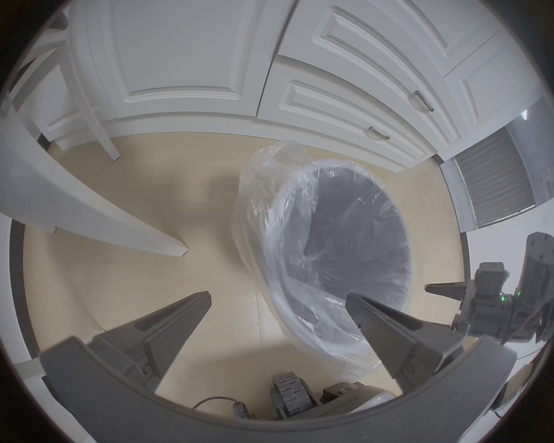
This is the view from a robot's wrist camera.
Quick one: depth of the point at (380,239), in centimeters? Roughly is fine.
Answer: 20 centimeters.
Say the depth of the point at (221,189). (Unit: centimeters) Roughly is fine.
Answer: 37 centimeters or so.
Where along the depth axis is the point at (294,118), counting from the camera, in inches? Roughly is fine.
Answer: 14 inches or so.
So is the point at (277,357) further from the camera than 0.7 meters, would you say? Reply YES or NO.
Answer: NO.
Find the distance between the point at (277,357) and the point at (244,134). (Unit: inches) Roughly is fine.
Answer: Estimated: 25 inches.
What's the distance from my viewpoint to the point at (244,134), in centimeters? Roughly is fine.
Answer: It's roughly 42 centimeters from the lens.
